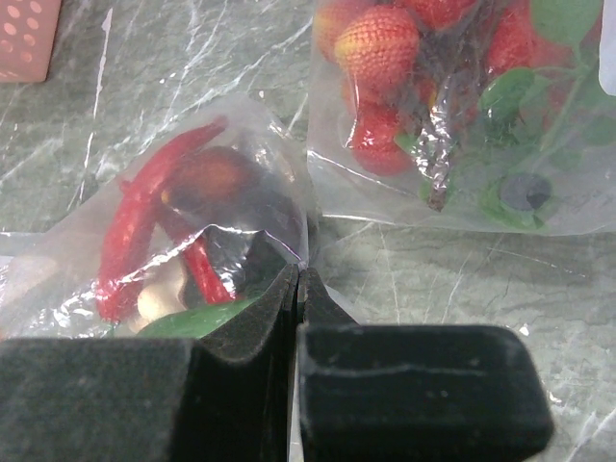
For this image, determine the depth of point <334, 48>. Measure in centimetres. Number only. 18.3
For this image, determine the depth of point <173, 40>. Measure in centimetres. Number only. 30.2
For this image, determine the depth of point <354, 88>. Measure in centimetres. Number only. 17.1
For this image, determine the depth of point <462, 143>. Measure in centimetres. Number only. 15.5
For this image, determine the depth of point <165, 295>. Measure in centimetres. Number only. 21.0
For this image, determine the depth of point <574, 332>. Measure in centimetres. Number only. 19.2
